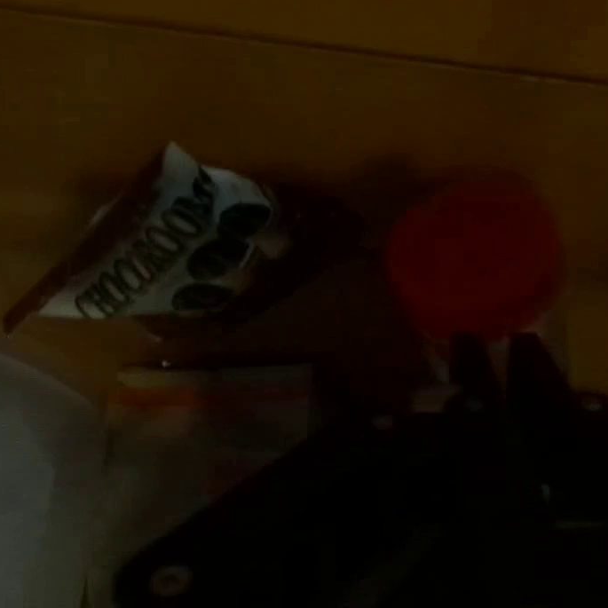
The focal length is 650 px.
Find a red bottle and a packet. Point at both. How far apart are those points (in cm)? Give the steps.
Red bottle: at (475, 244), depth ≈ 18.3 cm
Packet: at (193, 252), depth ≈ 19.8 cm
Gap in the image plane ≈ 8.4 cm
Depth gap = 19.8 - 18.3 = 1.5 cm
Distance = √(gap in the image plane² + depth gap²) = √(8.4² + 1.5²) = 8.5 cm
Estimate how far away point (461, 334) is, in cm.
16.6
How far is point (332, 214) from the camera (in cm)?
22.4
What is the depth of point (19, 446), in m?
0.286
